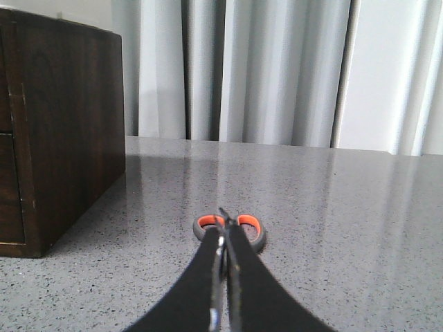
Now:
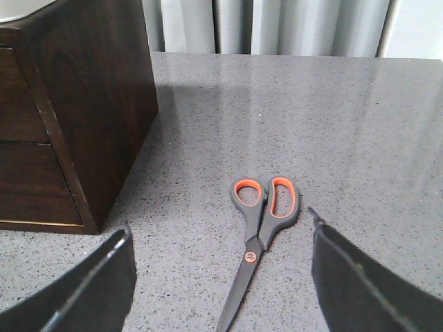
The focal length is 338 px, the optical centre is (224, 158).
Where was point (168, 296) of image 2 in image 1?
[113, 311]
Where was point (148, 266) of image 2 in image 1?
[93, 285]
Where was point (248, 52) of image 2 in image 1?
[216, 140]
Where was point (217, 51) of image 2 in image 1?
[188, 138]
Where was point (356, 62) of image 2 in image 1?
[313, 149]
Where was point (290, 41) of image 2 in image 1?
[254, 132]
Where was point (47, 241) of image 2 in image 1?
out of view
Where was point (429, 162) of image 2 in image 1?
[388, 212]
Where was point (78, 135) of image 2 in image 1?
[42, 133]
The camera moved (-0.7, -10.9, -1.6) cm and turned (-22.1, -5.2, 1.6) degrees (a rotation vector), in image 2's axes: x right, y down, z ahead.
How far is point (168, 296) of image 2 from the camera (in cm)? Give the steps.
Match in image 1: (113, 311)
Lens distortion: small
Corrected for the turn = (113, 311) rotated by (22.1, 5.2, -1.6) degrees = (157, 172)
Disparity in y = 172 - 296 = -124 px
Pixels from centre = 172 - 158 = 14 px
Depth = (focal length * move down - pixels from centre * move ahead) / disparity = (338 * (-10.9) - 14 * (-1.6)) / (-124) = (-3684.2 - (-22.4)) / (-124) = -3661.8 / (-124) = 29.5 cm
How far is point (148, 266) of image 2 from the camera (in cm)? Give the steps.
Match in image 1: (93, 285)
Lens distortion: small
Corrected for the turn = (93, 285) rotated by (22.1, 5.2, -1.6) degrees = (136, 150)
Disparity in y = 150 - 266 = -116 px
Pixels from centre = 150 - 158 = -8 px
Depth = (focal length * move down - pixels from centre * move ahead) / disparity = (338 * (-10.9) - (-8) * (-1.6)) / (-116) = (-3684.2 - 12.8) / (-116) = -3697 / (-116) = 31.9 cm
